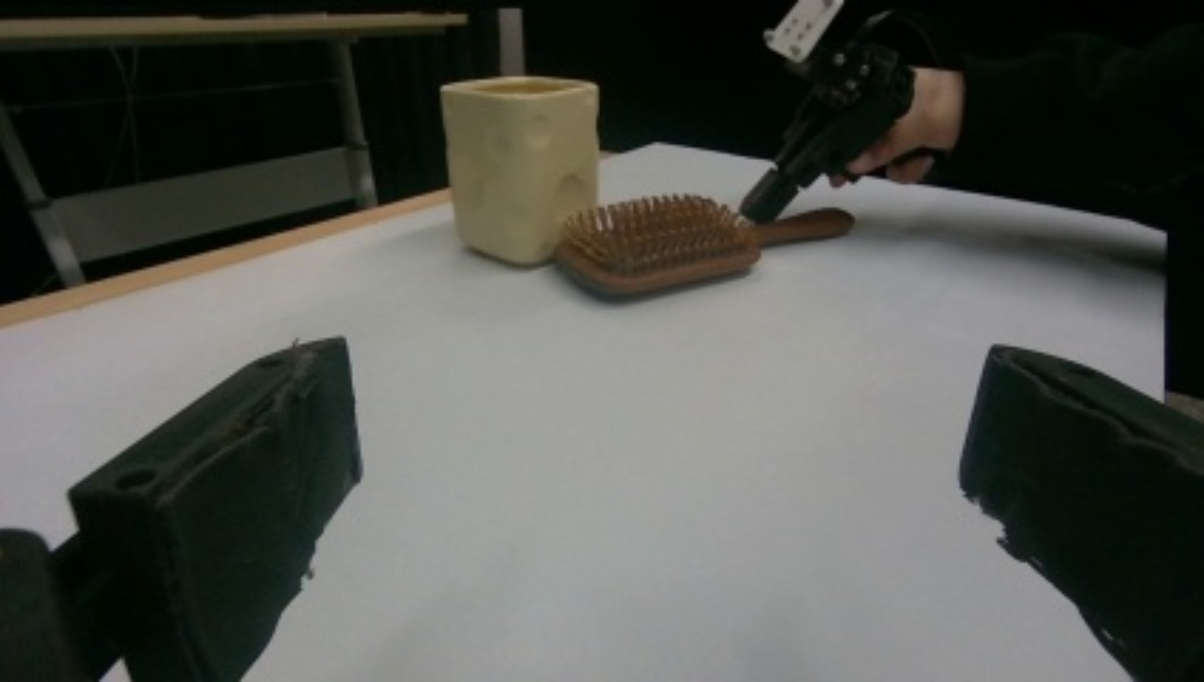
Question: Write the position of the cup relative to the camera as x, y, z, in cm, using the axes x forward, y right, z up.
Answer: (36.1, -4.6, 12.9)

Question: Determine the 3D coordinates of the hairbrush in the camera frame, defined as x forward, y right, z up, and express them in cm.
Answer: (36.7, 2.8, 5.6)

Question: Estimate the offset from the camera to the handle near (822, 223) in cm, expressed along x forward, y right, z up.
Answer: (46.6, 16.9, 8.9)

